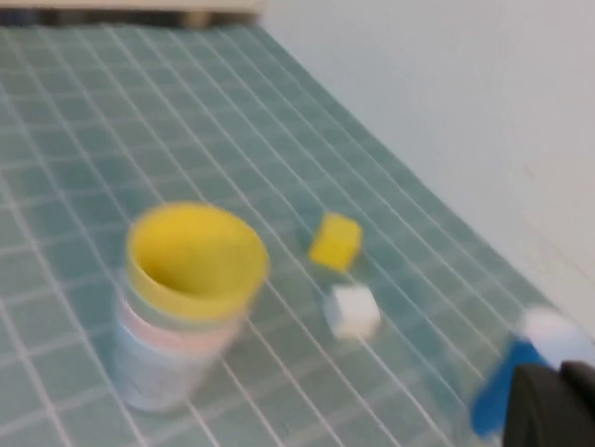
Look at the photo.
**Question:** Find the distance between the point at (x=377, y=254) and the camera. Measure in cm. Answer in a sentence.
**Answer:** Looking through the camera, the point at (x=377, y=254) is about 56.2 cm away.

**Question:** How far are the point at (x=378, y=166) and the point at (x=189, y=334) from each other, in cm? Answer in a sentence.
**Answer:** Measured point to point, the point at (x=378, y=166) and the point at (x=189, y=334) are 39.7 cm apart.

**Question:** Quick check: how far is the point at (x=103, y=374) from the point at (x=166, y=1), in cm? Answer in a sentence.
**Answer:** A straight line from the point at (x=103, y=374) to the point at (x=166, y=1) would be 49.3 cm long.

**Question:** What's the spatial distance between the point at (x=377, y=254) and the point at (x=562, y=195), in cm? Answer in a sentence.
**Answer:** A string stretched from the point at (x=377, y=254) to the point at (x=562, y=195) would measure 17.6 cm.

